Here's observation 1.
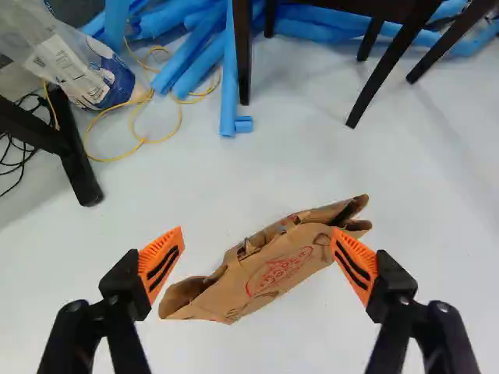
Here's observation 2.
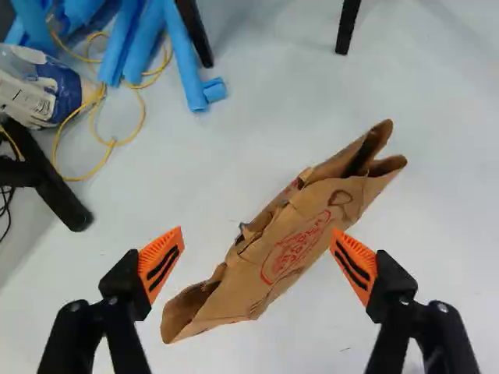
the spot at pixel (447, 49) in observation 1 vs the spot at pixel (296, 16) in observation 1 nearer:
The spot at pixel (447, 49) in observation 1
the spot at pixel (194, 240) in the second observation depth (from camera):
56.1 centimetres
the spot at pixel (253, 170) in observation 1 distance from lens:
68.4 centimetres
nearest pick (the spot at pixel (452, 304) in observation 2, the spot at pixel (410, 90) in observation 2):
The spot at pixel (452, 304) in observation 2
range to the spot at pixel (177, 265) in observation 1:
60.2 centimetres
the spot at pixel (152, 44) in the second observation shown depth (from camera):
62.1 centimetres
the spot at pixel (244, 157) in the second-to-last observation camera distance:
69.7 centimetres
